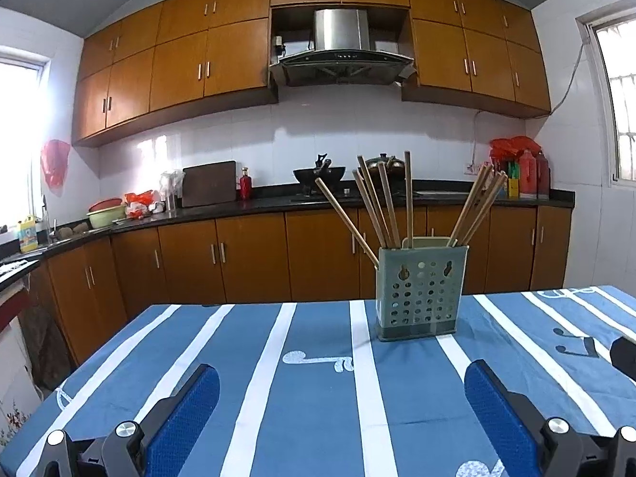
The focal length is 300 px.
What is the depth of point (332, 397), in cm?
32.1
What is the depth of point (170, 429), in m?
0.070
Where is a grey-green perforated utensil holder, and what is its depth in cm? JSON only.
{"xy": [419, 283], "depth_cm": 41.2}
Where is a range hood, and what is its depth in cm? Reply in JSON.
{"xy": [341, 55], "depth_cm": 132.7}
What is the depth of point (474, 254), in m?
1.624
